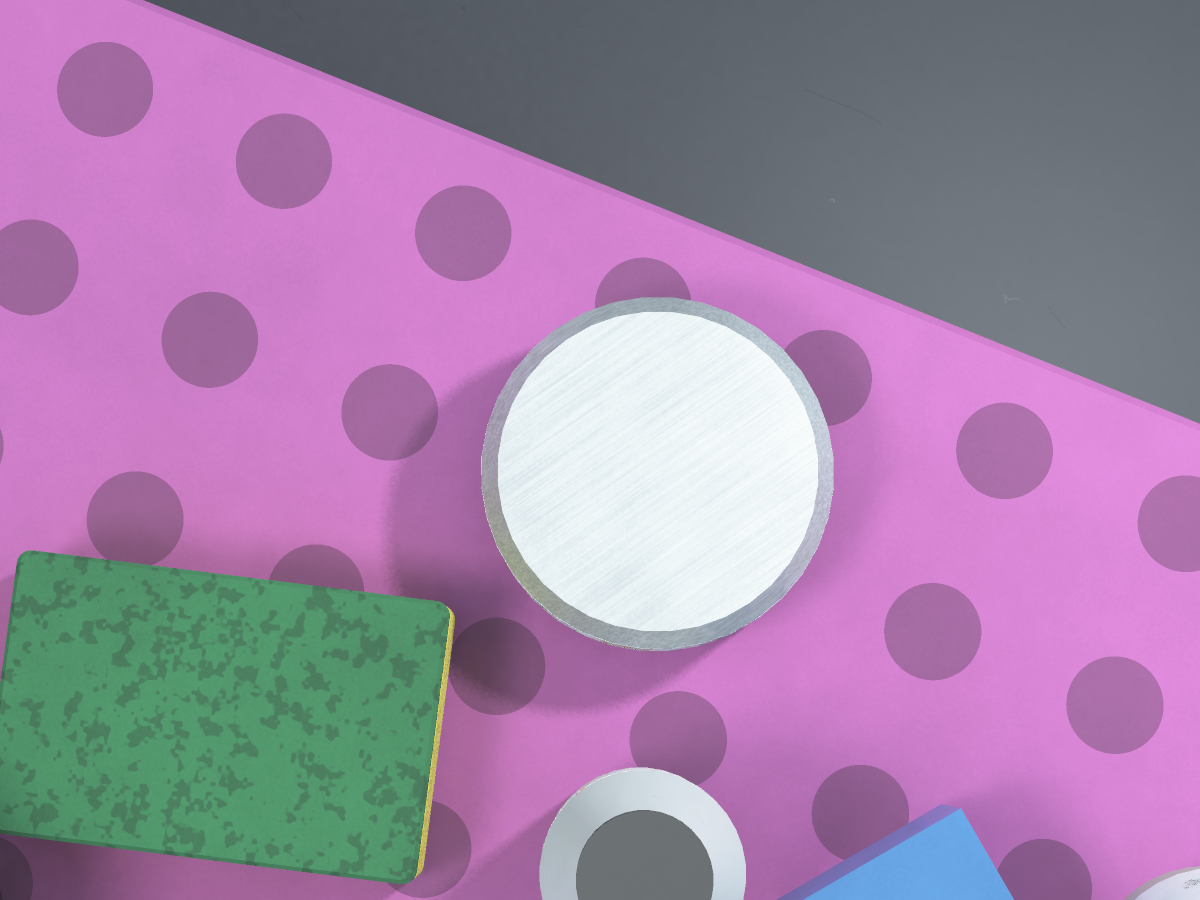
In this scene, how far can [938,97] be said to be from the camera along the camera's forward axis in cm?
171.1

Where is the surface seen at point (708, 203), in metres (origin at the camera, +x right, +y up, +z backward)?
(0.051, 0.116, -1.707)

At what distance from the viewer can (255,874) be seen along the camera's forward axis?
896 mm

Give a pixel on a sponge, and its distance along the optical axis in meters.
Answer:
(221,716), 0.860 meters

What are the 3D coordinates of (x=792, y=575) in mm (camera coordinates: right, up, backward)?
(46, -30, -869)

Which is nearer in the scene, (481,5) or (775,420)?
(775,420)

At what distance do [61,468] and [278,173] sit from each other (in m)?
0.092

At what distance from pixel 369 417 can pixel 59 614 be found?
95 millimetres

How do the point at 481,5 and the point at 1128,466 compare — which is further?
the point at 481,5

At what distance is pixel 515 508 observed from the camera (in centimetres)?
86.8

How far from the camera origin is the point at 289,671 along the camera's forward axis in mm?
861

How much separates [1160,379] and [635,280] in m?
0.833

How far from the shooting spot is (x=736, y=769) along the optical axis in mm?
898

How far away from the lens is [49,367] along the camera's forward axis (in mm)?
905

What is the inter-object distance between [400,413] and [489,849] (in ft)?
0.363

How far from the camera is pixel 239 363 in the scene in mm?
906

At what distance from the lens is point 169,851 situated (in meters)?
0.858
